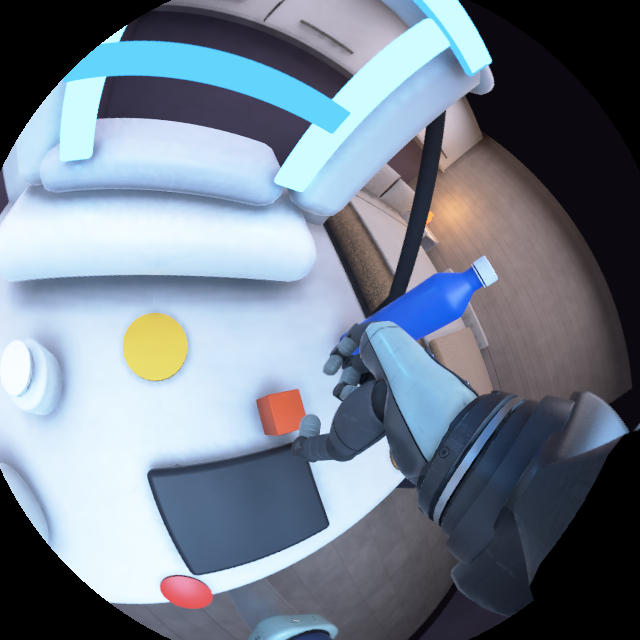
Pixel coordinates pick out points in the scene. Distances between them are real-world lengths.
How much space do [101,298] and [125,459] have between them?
0.18m

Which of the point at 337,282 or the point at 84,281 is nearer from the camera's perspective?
the point at 84,281

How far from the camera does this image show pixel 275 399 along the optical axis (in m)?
0.21

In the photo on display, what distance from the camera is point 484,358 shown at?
6.913 feet

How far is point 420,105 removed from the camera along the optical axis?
0.14m

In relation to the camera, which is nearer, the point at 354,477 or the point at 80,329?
the point at 80,329

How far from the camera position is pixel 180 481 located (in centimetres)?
12.4

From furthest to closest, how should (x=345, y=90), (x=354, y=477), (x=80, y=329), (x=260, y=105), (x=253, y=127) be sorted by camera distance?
(x=253, y=127) → (x=260, y=105) → (x=354, y=477) → (x=80, y=329) → (x=345, y=90)

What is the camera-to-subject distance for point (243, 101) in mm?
1143

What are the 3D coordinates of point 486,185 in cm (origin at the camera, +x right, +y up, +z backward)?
(224.2, 181.1, -182.5)

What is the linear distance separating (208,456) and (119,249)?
0.23 metres

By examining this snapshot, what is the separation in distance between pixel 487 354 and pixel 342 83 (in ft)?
11.51

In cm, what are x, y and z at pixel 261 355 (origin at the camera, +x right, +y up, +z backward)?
(-7.6, -4.6, -26.5)

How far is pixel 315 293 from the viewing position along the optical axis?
1.254ft

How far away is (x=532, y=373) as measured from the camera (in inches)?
62.05

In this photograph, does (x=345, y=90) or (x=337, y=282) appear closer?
(x=345, y=90)

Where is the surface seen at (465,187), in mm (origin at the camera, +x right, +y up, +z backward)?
(2032, 1851, -2070)

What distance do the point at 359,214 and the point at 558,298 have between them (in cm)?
250.8

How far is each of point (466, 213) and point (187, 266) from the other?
320.2 centimetres

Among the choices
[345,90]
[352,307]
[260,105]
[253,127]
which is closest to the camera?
[345,90]

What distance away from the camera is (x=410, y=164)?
7.829 ft

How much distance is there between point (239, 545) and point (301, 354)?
0.864 ft

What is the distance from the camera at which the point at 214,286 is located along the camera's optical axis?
0.27 meters
